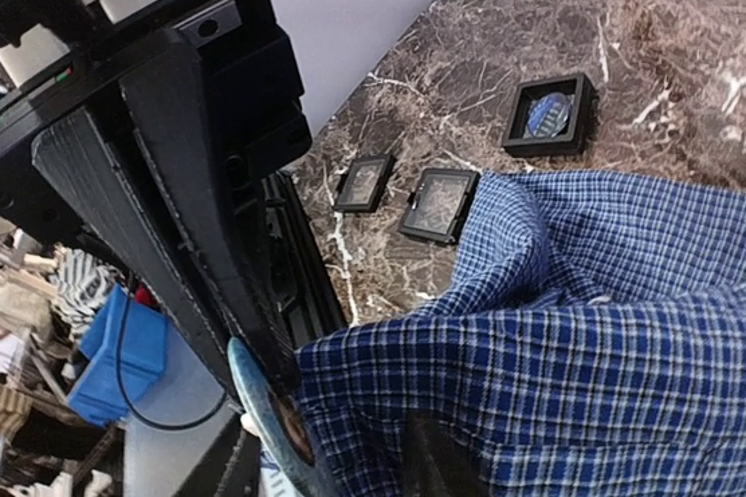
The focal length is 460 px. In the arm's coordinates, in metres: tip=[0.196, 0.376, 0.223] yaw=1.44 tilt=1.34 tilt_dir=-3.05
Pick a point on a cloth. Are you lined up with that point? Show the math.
Cloth: at (549, 370)
Spot straight below the gripper: (334, 430)
Offset right in the image ≈ 0.040 m
Offset up in the image ≈ 0.009 m
Image right, in the arm's axes = (cos(yaw), sin(yaw)) = (cos(1.44), sin(1.44)) = (0.130, 0.991)
Image up, in the arm's axes = (-sin(yaw), cos(yaw)) = (-0.991, 0.130)
Move = offset right * image right + offset up * image up = 0.040 * (0.130, 0.991) + 0.009 * (-0.991, 0.130) = (-0.004, 0.041) m
Target = tip + move = (0.196, 0.376) + (-0.004, 0.041) = (0.192, 0.417) m
Length of the move = sqrt((-0.004)^2 + 0.041^2) = 0.041 m
Lined up (within 0.02 m)? 0.041 >= 0.02, so no
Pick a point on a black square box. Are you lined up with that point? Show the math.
Black square box: at (573, 93)
Spot straight below the gripper: (334, 430)
Offset right in the image ≈ 0.093 m
Offset up in the image ≈ 0.274 m
Image right, in the arm's axes = (cos(yaw), sin(yaw)) = (cos(1.44), sin(1.44)) = (0.130, 0.991)
Image up, in the arm's axes = (-sin(yaw), cos(yaw)) = (-0.991, 0.130)
Move = offset right * image right + offset up * image up = 0.093 * (0.130, 0.991) + 0.274 * (-0.991, 0.130) = (-0.259, 0.128) m
Target = tip + move = (0.196, 0.376) + (-0.259, 0.128) = (-0.063, 0.504) m
Length of the move = sqrt((-0.259)^2 + 0.128^2) = 0.289 m
Lined up (within 0.02 m)? 0.289 >= 0.02, so no
